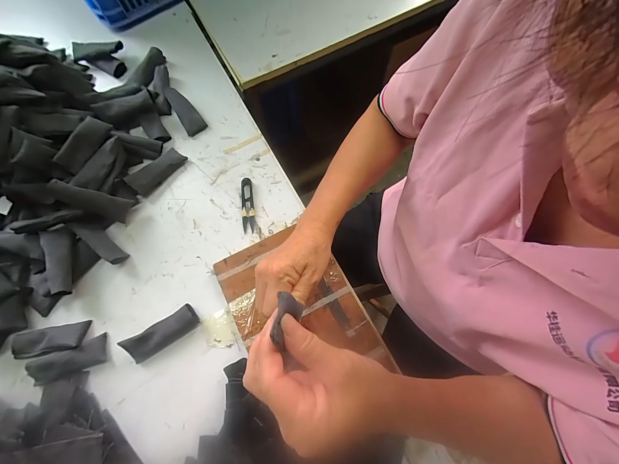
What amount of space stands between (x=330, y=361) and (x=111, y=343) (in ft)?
1.315

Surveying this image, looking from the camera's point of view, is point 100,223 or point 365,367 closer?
point 365,367

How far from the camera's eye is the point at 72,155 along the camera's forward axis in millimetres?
427

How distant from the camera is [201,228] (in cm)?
46.3

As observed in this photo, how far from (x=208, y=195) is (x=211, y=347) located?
25.7cm

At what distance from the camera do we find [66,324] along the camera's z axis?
1.369 ft

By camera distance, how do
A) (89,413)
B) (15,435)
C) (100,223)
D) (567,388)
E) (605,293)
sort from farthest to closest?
(100,223) → (89,413) → (15,435) → (567,388) → (605,293)

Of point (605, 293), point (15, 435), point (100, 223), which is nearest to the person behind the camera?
point (605, 293)

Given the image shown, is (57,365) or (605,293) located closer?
(605,293)

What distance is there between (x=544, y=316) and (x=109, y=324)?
547 millimetres

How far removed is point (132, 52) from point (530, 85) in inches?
28.47

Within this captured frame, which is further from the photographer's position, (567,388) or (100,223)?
(100,223)

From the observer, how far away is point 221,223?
0.466 metres

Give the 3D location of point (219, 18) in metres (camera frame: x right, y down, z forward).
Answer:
(-0.218, -0.519, 0.647)

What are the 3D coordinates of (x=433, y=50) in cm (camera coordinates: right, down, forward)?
(11.6, -16.9, 24.8)

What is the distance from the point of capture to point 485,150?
230 millimetres

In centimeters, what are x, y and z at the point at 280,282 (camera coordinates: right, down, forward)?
(-2.6, 4.6, 24.4)

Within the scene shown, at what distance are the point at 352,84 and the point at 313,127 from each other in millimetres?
225

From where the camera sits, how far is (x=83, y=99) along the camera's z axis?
1.618 feet

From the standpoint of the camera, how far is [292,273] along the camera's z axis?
9.68 inches

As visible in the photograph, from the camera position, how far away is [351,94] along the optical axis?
1.108m

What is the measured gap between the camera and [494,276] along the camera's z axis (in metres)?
0.247

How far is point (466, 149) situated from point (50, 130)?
1.972 ft
